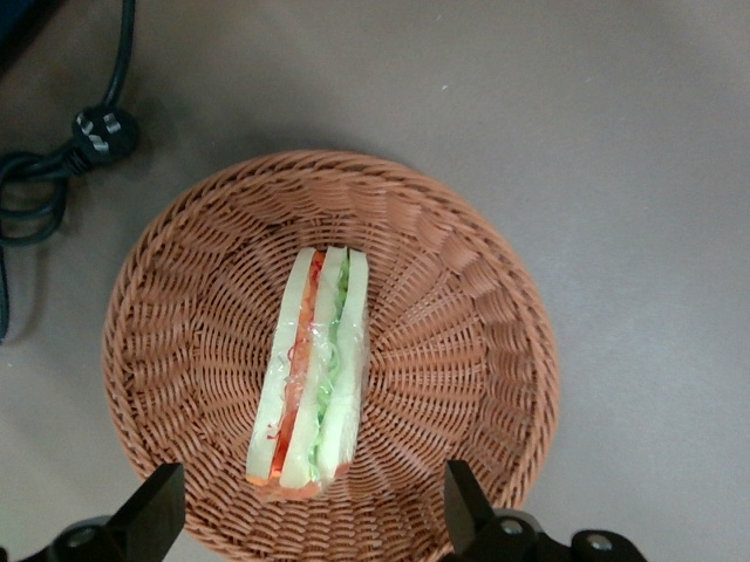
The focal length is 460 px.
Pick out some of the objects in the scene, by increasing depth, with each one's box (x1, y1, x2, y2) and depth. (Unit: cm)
1. wrapped sandwich: [246, 247, 369, 500], 23.9 cm
2. black power plug: [0, 0, 138, 343], 29.2 cm
3. brown wicker basket: [103, 151, 558, 561], 31.5 cm

